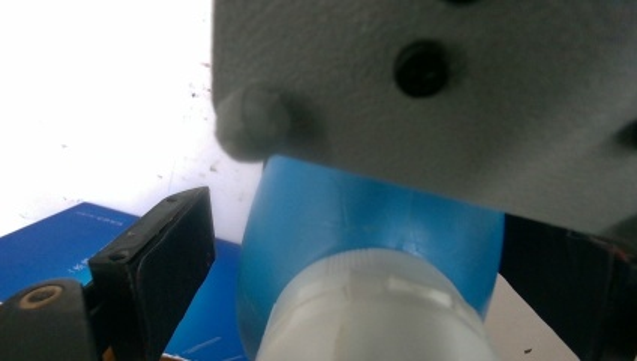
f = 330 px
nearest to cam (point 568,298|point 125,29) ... point 568,298
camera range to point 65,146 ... 0.34 m
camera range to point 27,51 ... 0.31 m
